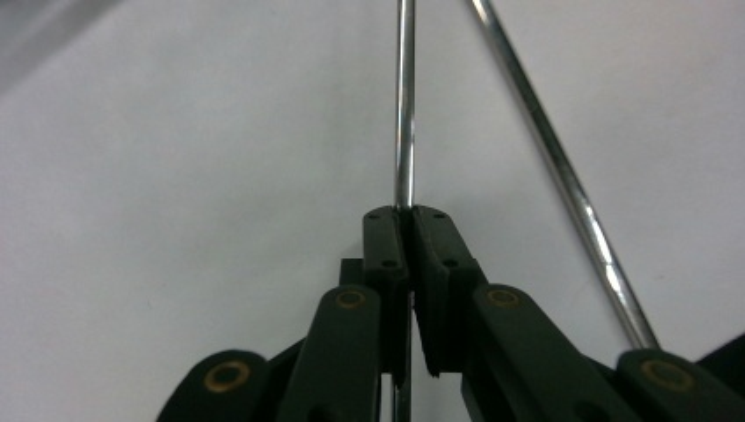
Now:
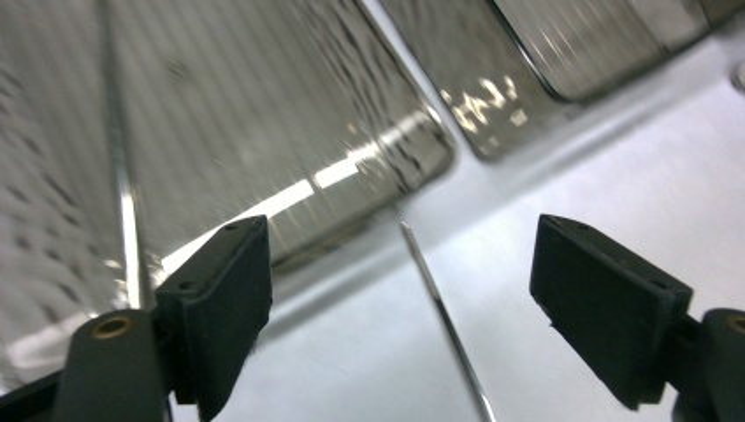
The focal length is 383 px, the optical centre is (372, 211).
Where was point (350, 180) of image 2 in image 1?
out of view
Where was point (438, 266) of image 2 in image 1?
out of view
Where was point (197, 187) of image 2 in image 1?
out of view
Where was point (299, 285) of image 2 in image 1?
out of view
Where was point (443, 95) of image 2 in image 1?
out of view
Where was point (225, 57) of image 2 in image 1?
out of view
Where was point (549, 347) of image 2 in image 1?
out of view
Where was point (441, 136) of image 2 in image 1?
out of view
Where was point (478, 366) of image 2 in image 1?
out of view
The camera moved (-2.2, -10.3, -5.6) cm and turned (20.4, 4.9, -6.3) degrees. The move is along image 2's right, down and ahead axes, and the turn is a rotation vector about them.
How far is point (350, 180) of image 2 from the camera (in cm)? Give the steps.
In image 1: out of view, so can't triangulate
Depth ≈ 20.5 cm
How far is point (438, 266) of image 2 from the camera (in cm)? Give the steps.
In image 1: out of view, so can't triangulate
Depth ≈ 20.3 cm
